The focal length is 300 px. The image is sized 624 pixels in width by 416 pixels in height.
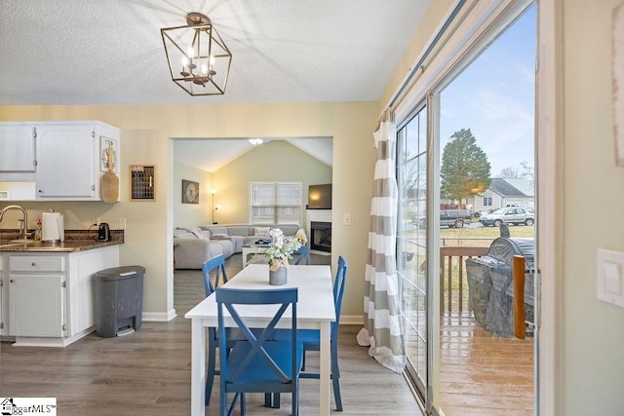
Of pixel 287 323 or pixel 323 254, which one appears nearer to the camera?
pixel 287 323

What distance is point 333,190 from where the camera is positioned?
3.32 m

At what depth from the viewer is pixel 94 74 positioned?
8.70 ft

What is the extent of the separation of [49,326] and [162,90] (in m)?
2.47

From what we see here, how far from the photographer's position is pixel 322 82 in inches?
111

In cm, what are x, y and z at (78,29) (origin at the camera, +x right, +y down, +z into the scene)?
(-155, -119, 199)

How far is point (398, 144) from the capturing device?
2955 millimetres

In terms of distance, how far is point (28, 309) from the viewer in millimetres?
2754

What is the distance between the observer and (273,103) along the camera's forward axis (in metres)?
3.34

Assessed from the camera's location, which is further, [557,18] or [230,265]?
[230,265]

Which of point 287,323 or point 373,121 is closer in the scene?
point 287,323

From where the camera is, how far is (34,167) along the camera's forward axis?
3.11m

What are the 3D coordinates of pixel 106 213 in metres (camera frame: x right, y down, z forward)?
(-2.35, 0.07, 3.42)

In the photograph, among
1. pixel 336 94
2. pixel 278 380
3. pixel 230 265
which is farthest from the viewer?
pixel 230 265

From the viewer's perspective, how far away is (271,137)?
3.42 m

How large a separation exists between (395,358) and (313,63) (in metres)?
2.46

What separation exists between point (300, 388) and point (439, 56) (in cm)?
228

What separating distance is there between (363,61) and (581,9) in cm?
186

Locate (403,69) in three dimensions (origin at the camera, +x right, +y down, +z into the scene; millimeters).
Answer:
(708, -1076, 2322)

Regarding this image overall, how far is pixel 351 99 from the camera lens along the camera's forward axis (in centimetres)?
325

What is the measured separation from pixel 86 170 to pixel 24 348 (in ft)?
5.71

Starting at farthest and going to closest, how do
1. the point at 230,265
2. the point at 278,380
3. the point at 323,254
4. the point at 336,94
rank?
the point at 323,254 > the point at 230,265 > the point at 336,94 > the point at 278,380

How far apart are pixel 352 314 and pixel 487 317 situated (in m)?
2.12
